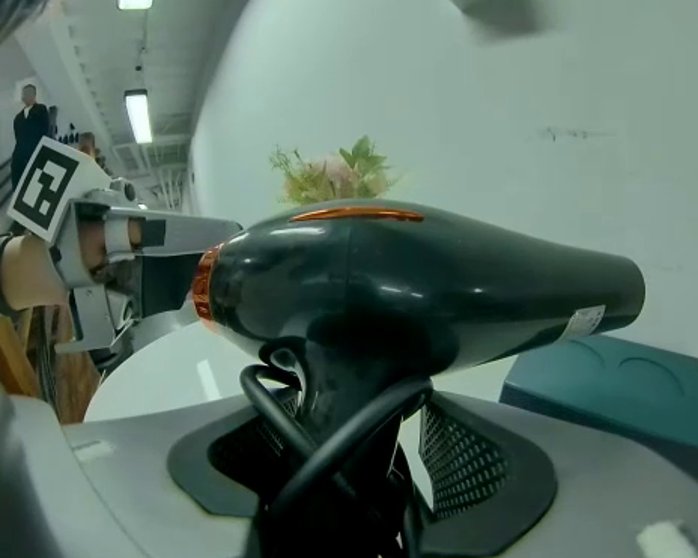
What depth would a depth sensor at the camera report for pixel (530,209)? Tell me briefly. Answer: The distance between the lens and pixel (530,209) is 0.239 m.
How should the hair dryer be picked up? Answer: By the handle, minding the cord.
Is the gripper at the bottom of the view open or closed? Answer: Partly open, around the handle and cord.
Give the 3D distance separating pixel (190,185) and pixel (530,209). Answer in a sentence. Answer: Taking depth into account, pixel (190,185) and pixel (530,209) are 4.146 m apart.
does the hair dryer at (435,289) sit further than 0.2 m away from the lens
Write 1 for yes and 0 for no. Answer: 0
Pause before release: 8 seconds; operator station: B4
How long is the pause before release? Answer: 8 seconds
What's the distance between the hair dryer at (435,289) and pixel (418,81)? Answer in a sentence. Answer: In the real scene, the hair dryer at (435,289) and pixel (418,81) are separated by 0.404 m, point to point.
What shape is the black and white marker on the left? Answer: The marker is square.
